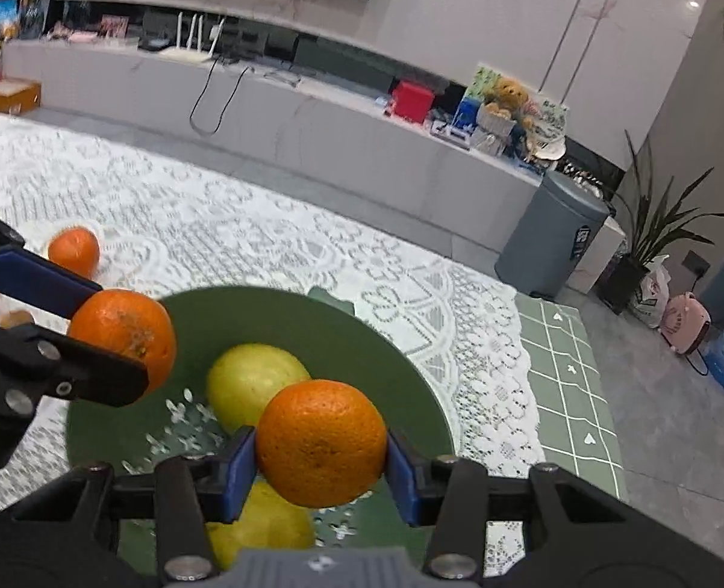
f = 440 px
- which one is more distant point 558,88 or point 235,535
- That's point 558,88.
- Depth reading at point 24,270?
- 0.13 metres, roughly.
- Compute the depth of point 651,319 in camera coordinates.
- Estimated at 1.69 metres.
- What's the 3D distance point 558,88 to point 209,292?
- 1.72 metres
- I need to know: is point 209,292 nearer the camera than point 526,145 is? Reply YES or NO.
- YES
